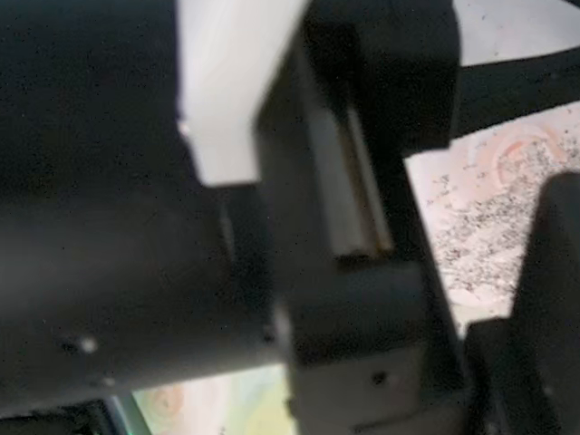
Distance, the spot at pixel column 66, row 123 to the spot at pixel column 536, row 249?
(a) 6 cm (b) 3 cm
(a) 6 cm
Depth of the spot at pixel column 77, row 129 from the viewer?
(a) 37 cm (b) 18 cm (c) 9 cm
(c) 9 cm
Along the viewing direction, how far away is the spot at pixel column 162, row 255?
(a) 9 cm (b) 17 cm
(a) 9 cm
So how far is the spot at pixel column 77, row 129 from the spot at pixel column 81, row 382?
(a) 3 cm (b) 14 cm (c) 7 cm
(a) 3 cm
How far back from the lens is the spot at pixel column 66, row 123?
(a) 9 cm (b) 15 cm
(a) 9 cm
